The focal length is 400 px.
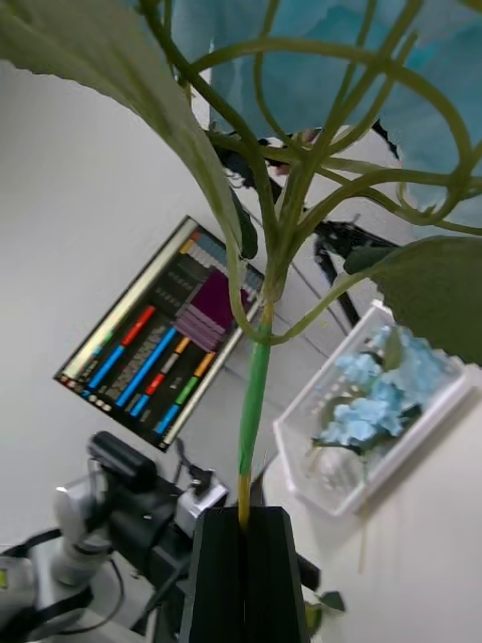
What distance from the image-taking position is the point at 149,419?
75.48 inches

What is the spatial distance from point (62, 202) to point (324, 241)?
165.5 centimetres

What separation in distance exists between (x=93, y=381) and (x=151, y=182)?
1.134m

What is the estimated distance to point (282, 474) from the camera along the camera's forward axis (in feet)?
3.226

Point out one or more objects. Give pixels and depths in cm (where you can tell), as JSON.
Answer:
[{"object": "blooms", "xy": [376, 403], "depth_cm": 68.3}, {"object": "hydrangea stem", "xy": [255, 392]}]

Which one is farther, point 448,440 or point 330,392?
point 330,392

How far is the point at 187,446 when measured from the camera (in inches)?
99.90

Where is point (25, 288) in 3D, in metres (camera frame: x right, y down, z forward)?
(-1.177, -0.191, 2.196)

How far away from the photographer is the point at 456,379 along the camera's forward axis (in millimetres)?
667

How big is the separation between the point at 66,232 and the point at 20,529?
1.796 metres

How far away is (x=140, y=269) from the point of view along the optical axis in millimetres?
2242

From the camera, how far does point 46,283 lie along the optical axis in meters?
2.206

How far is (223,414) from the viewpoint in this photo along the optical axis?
2.491 m

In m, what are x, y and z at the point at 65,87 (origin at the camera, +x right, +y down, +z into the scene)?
(-0.916, -1.267, 2.104)

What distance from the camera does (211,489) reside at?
337mm

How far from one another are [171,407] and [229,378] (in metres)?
0.555

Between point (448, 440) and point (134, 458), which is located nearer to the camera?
point (134, 458)
